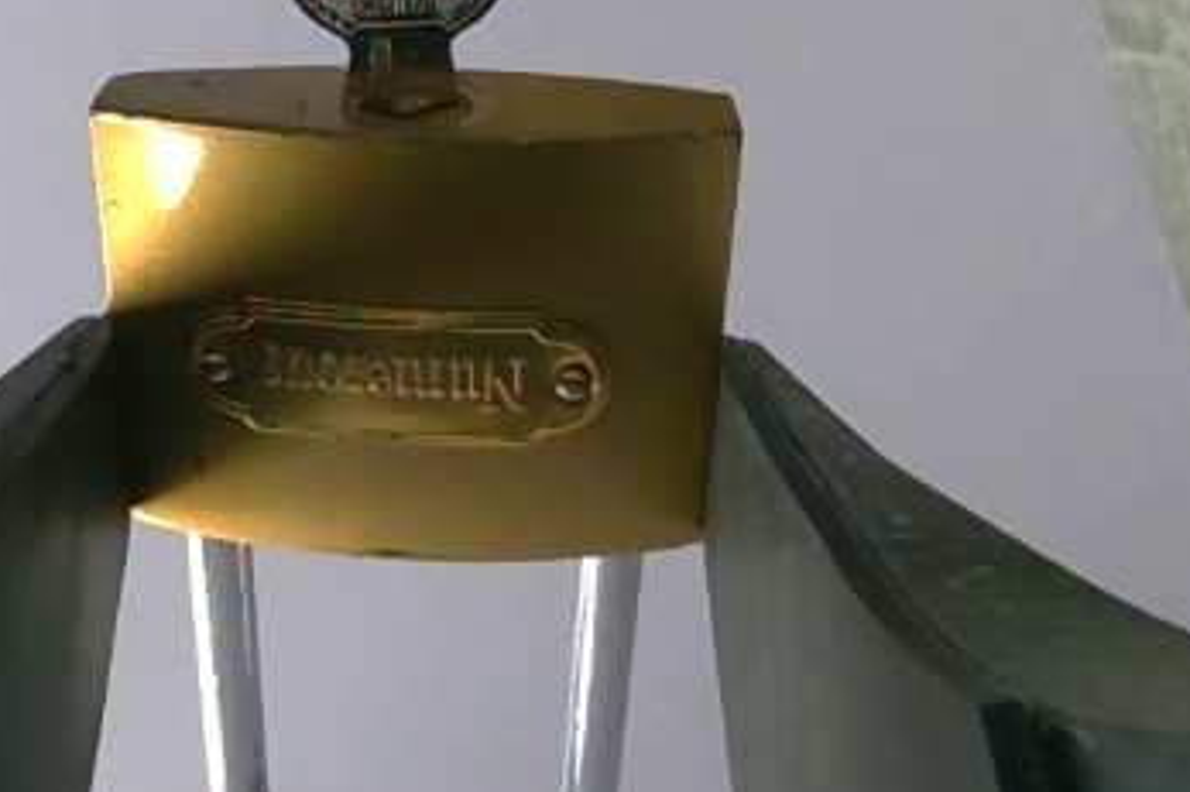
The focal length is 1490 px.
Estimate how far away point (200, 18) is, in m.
0.730
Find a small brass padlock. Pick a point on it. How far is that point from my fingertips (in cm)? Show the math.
Where the fingertips would meet: pixel (436, 365), depth ≈ 14.9 cm
Small brass padlock: pixel (413, 234), depth ≈ 12.9 cm
Forward = object depth − fingertip depth = 12.9 − 14.9 = -2.0 cm
Right of the fingertips ≈ -0.1 cm
Down from the fingertips ≈ -1.4 cm
Distance = √(forward² + right² + down²) = √((-2.0)² + (-0.1)² + (-1.4)²) = 2.4 cm
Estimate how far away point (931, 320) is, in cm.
76.9
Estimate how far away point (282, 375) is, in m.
0.132
